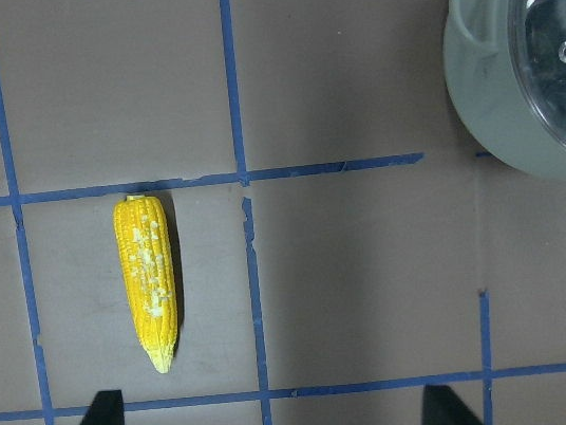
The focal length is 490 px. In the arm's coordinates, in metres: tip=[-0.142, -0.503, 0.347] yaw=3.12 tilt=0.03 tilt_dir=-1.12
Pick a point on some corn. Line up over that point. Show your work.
Corn: at (139, 224)
Where the gripper would land: (250, 249)
Gap right in the image ≈ -0.105 m
Gap up in the image ≈ 0.032 m
Image right, in the arm's axes = (cos(yaw), sin(yaw)) = (cos(3.12), sin(3.12)) = (-1.000, 0.022)
Image up, in the arm's axes = (-sin(yaw), cos(yaw)) = (-0.022, -1.000)
Move = gap right × image right + gap up × image up = -0.105 × (-1.000, 0.022) + 0.032 × (-0.022, -1.000) = (0.104, -0.034) m
Target = tip + move = (-0.142, -0.503) + (0.104, -0.034) = (-0.038, -0.537) m
Distance to move = √(0.104² + (-0.034)²) = 0.109 m
Lined up to begin with (within 0.02 m)? 0.109 ≥ 0.02, so no
